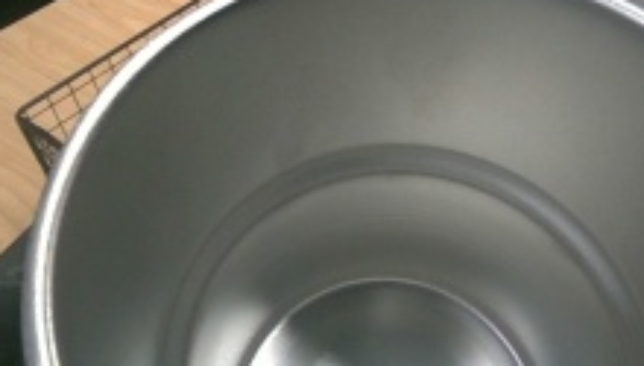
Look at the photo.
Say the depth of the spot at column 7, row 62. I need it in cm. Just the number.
49.8

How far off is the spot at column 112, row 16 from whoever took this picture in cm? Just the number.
53.4

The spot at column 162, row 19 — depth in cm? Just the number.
51.4

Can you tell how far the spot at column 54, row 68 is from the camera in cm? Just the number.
48.6

